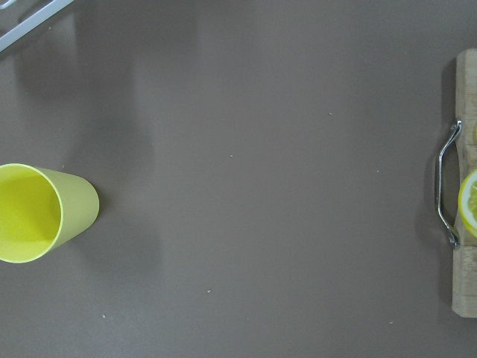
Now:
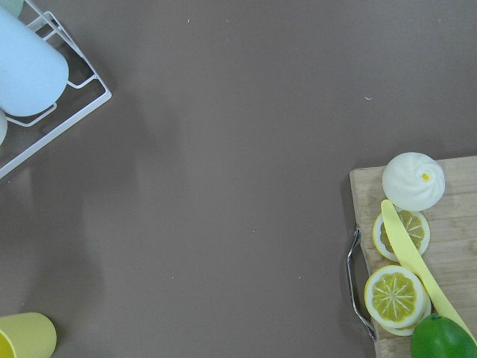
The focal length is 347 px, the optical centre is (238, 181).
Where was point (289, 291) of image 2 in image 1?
[363, 185]
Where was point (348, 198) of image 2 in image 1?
[450, 85]
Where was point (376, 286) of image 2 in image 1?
[474, 185]
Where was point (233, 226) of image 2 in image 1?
[307, 104]
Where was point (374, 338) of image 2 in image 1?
[457, 245]
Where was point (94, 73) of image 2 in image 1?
out of view
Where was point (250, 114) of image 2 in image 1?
out of view
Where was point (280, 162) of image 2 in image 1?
[374, 33]
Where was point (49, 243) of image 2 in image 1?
[94, 103]
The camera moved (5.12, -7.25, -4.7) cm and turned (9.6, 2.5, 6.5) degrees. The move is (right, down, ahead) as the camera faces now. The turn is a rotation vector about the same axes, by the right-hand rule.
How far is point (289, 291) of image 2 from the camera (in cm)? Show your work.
Same point in image 1: (363, 185)
Lens distortion: small
With the camera's turn undone = (363, 185) rotated by (-9.6, -2.5, -6.5) degrees = (351, 230)
Shift in x = 351 − 289 = 62 px
Pixels from centre = 351 − 238 = 113 px
Depth = (focal length × move right − pixels from centre × move ahead) ÷ shift = (347 × 5.12 − 113 × (-4.7)) ÷ 62 = (1776.64 − (-531.1)) ÷ 62 = 2307.74 ÷ 62 = 37.2 cm
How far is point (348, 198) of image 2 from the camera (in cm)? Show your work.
Same point in image 1: (450, 85)
Lens distortion: small
With the camera's turn undone = (450, 85) rotated by (-9.6, -2.5, -6.5) degrees = (414, 126)
Shift in y = 126 − 198 = -72 px
Pixels from centre = 126 − 181 = -55 px
Depth = (focal length × move down − pixels from centre × move ahead) ÷ shift = (347 × (-7.25) − (-55) × (-4.7)) ÷ (-72) = (-2515.75 − 258.5) ÷ (-72) = -2774.25 ÷ (-72) = 38.5 cm
